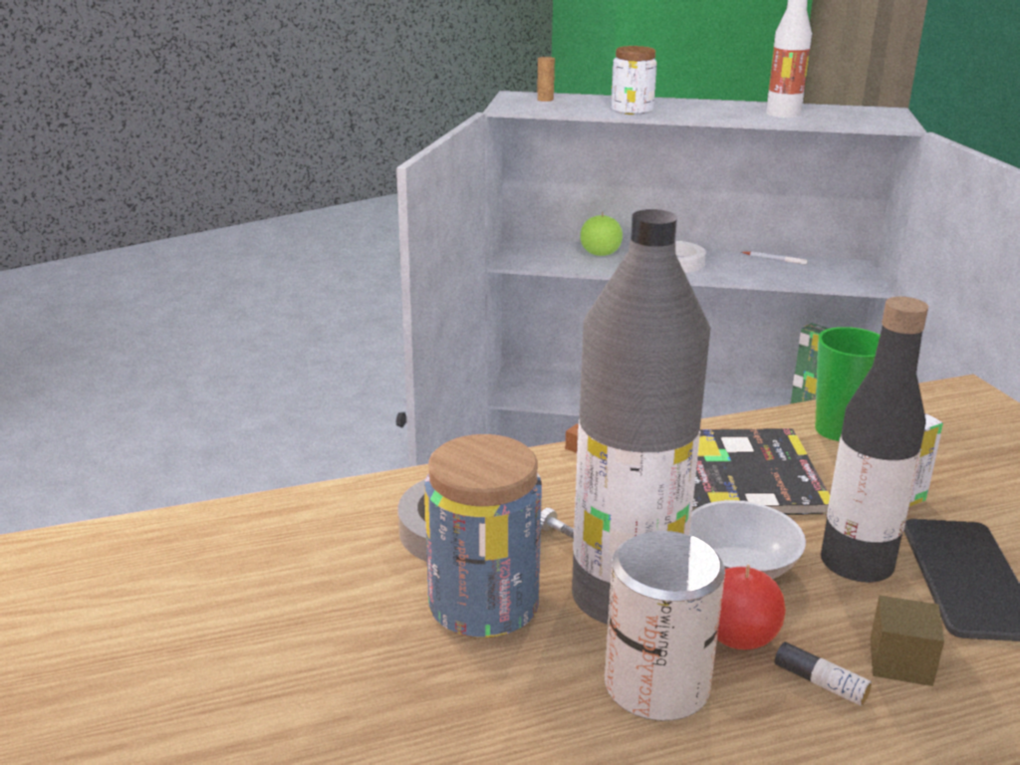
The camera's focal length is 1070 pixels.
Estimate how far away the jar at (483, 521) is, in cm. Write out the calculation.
Real size ≈ 14.9 cm
Endpoints: (483, 434), (483, 637)
Size in pixels = 637 - 434 = 203 px
Distance from the camera = focal length × real size / size in pixels = 1070 × 14.9 / 203 = 78.5 cm
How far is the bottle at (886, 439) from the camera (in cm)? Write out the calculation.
Real size ≈ 5.8 cm
Endpoints: (842, 431), (920, 446)
Size in pixels = √((920 - 842)² + (446 - 431)²) = 79 px
Distance from the camera = focal length × real size / size in pixels = 1070 × 5.8 / 79 = 78.6 cm
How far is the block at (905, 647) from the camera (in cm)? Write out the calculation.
Real size ≈ 5.7 cm
Endpoints: (900, 681), (913, 601)
Size in pixels = √((913 - 900)² + (681 - 601)²) = 81 px
Distance from the camera = focal length × real size / size in pixels = 1070 × 5.7 / 81 = 75.3 cm
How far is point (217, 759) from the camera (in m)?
0.690
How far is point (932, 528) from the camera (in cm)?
91.5
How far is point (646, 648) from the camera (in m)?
0.694
